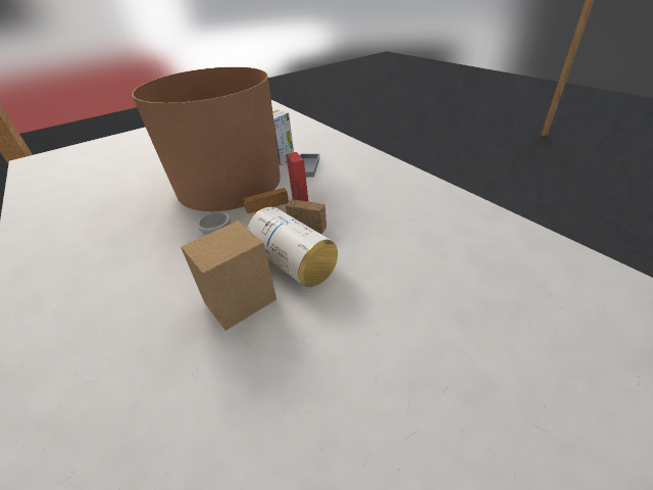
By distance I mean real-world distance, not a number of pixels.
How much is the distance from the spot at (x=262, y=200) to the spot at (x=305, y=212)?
107 mm
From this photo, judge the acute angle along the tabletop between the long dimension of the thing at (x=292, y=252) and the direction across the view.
46°
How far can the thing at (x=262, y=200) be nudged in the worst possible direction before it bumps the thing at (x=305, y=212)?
59 mm
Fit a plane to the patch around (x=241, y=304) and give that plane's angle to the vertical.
0°
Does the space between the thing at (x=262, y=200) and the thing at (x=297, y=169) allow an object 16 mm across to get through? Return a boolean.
false
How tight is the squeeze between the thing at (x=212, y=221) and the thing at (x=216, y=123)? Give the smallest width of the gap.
31 mm
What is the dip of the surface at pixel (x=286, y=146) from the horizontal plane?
90°
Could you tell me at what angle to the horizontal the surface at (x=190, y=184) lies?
87°
